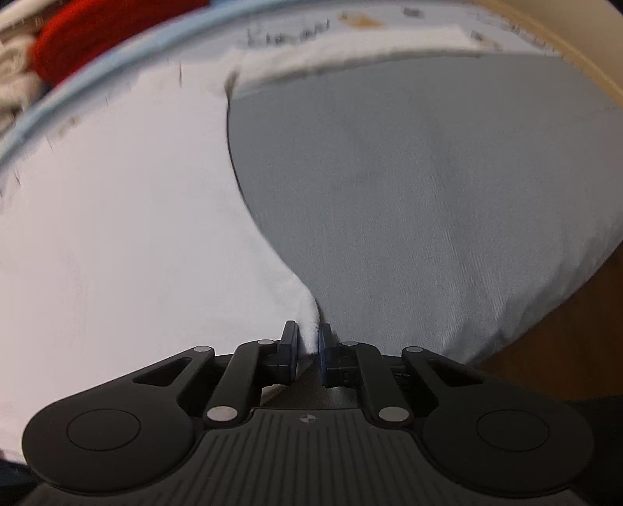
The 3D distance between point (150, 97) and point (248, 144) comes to 0.26 m.
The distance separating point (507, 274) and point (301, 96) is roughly 0.29 m.
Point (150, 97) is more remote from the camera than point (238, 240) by 0.14 m.
